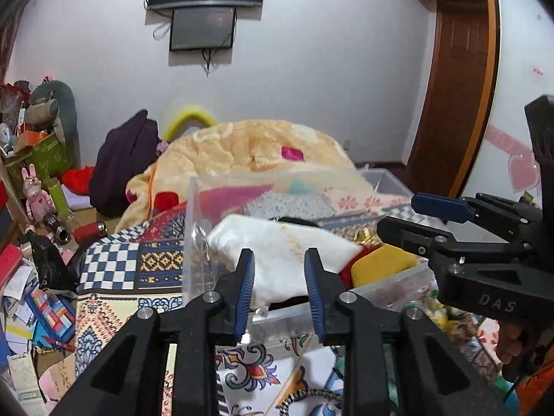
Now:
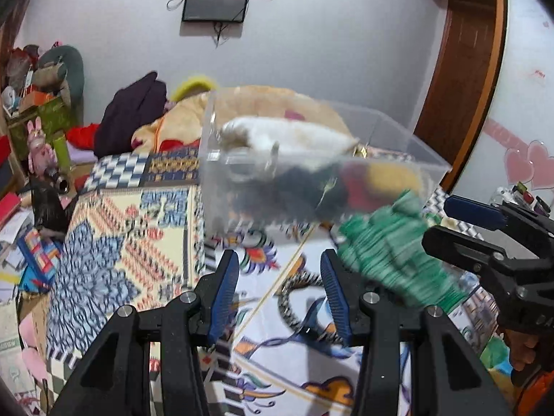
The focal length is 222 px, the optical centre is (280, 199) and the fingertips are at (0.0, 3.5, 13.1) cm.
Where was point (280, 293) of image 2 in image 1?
[281, 407]
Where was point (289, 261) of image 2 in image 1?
[289, 375]
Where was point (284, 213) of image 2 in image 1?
[282, 323]
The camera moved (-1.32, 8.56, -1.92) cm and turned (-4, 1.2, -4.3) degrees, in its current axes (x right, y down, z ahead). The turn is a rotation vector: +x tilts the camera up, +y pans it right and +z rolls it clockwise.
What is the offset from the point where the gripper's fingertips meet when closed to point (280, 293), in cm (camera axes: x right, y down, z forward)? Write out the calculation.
Same point in image 1: (281, 407)
Lens distortion: too large to triangulate
Depth: about 14.6 cm
Right of the camera: about 0.0 cm
Down from the camera: about 6.6 cm
Offset = (right, down, depth) - fingertips = (0.0, 6.6, 14.6) - (0.0, 3.5, 13.1) = (0.0, 3.1, 1.5) cm
Is that point where the fingertips would close? no
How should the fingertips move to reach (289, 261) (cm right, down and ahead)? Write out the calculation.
Same point in image 1: (289, 375)
Lens distortion: too large to triangulate
Depth: about 16.8 cm
Right of the camera: about 0.7 cm
Down from the camera: about 4.9 cm
Offset = (right, down, depth) - fingertips = (0.7, 4.9, 16.8) - (0.0, 3.5, 13.1) = (0.7, 1.4, 3.7) cm
Is that point where the fingertips would close? no
